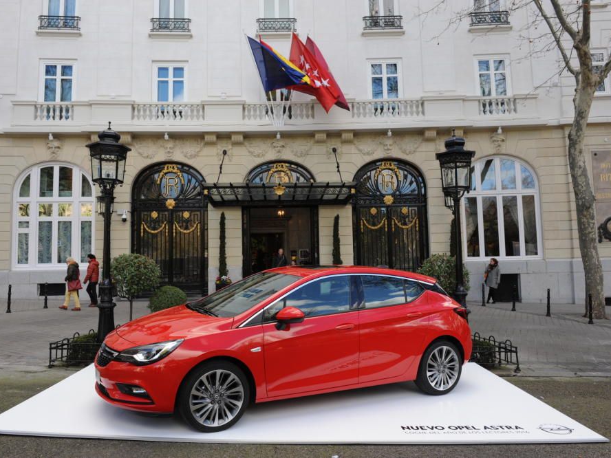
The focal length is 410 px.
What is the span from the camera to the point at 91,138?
15730mm

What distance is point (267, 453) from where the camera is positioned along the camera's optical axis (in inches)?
150

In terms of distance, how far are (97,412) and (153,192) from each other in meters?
12.8

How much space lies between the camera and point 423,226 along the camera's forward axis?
16809mm

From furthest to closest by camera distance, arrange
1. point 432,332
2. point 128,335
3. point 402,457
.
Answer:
1. point 432,332
2. point 128,335
3. point 402,457

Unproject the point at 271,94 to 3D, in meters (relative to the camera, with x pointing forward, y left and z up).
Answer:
(16.68, 1.39, 5.46)

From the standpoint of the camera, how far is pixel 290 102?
16348 mm

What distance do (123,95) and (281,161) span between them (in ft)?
22.1

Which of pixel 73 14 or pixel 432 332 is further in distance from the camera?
pixel 73 14

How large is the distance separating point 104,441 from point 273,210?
17230 mm

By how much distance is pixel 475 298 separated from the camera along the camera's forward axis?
16210 mm

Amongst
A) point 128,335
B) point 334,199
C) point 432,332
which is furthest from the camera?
point 334,199

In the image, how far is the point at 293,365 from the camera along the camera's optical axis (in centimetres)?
447

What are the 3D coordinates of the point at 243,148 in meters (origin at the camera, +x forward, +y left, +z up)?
(16.46, 2.51, 3.22)

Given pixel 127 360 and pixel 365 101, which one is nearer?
pixel 127 360

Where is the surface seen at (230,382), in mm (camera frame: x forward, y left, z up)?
(4233, 772, -1580)

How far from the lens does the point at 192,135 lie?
16.2 meters

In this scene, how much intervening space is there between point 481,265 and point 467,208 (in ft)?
7.66

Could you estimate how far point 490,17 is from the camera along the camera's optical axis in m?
17.3

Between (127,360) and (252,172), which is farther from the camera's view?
(252,172)

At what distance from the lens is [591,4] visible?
1706 cm

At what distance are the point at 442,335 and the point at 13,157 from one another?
17.2 m

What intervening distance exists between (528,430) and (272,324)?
2.89 meters
